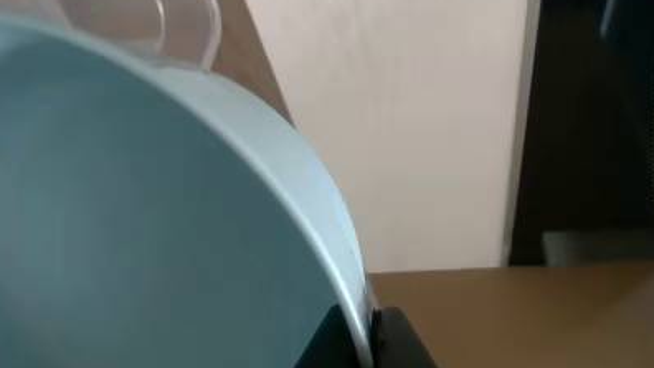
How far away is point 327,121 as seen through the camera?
33.93 inches

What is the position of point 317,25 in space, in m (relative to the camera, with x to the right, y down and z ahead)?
(-0.012, -0.209, 0.695)

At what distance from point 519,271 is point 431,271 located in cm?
20.4

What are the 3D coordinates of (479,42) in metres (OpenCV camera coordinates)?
(0.208, -0.193, 0.708)

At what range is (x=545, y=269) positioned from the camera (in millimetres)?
1236

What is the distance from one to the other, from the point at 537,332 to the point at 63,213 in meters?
1.193

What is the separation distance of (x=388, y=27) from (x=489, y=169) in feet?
1.257

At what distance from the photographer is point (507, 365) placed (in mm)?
1138

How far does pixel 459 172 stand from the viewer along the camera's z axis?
3.173 feet

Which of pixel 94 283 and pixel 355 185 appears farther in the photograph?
pixel 355 185

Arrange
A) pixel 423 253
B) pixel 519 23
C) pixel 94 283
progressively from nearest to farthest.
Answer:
pixel 94 283 → pixel 519 23 → pixel 423 253

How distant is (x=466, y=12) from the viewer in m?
0.666

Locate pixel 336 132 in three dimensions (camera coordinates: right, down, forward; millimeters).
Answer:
(16, -85, 886)

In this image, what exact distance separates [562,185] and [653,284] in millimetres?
381

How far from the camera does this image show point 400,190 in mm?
1024

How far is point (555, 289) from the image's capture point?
3.949 feet

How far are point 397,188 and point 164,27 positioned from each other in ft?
2.444

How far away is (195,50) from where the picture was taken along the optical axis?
310 mm

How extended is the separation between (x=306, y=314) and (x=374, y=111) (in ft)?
2.380

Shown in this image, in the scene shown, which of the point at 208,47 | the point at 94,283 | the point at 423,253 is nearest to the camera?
the point at 94,283

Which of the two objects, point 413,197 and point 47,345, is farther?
point 413,197

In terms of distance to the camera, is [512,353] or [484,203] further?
[512,353]

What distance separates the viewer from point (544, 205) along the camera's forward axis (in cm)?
106.8
